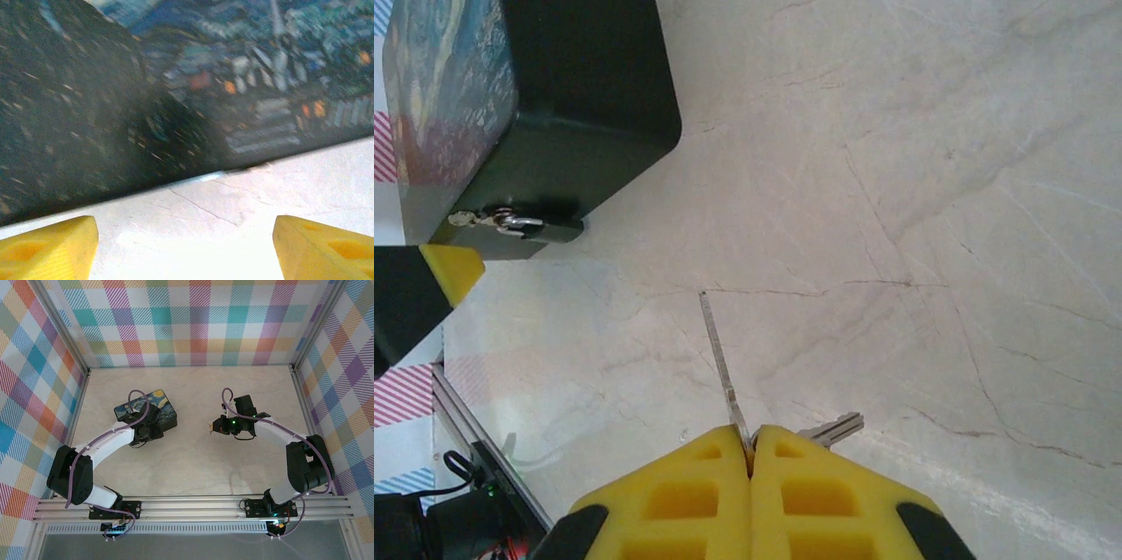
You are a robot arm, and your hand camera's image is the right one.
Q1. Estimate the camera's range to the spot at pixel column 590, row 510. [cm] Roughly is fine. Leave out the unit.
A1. 6

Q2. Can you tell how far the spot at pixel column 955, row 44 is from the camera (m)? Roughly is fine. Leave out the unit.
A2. 0.15

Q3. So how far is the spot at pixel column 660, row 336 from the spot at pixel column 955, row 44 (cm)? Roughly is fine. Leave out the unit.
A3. 20

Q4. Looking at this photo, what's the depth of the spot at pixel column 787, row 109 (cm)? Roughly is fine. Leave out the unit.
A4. 19

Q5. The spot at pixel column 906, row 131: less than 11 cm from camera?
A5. No.

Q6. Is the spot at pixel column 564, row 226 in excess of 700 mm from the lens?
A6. No.

